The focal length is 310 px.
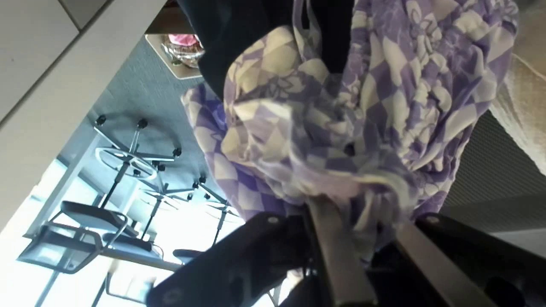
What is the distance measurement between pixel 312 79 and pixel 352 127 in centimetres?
2.8

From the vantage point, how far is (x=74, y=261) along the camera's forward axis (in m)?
1.889

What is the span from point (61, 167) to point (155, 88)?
1098 mm

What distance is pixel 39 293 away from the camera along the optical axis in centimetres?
317.3

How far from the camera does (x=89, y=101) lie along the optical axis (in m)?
0.565

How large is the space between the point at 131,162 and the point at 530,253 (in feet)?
9.091

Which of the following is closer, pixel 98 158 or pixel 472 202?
pixel 472 202

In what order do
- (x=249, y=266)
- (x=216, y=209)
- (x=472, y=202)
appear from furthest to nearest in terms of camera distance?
1. (x=216, y=209)
2. (x=472, y=202)
3. (x=249, y=266)

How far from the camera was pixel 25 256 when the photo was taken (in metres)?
1.881

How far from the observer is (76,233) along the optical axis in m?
2.002

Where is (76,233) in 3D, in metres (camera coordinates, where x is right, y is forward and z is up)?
(-1.269, 2.007, -0.500)

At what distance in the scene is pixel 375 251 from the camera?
109 mm

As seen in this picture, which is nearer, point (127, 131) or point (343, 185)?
point (343, 185)

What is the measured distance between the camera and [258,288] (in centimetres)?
11.4

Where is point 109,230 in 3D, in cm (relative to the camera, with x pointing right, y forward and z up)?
(-114.5, 217.6, -52.5)

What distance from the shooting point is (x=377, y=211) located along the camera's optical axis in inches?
4.25

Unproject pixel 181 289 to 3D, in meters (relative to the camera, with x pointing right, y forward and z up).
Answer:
(-0.024, 0.083, -0.036)

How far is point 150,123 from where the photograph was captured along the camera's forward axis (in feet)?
8.055

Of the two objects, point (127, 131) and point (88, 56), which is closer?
point (88, 56)

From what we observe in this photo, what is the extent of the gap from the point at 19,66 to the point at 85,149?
7.916ft

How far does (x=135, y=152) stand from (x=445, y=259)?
2778 millimetres

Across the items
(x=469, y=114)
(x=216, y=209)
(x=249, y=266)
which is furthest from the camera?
(x=216, y=209)

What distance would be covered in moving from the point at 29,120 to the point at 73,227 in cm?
191.8
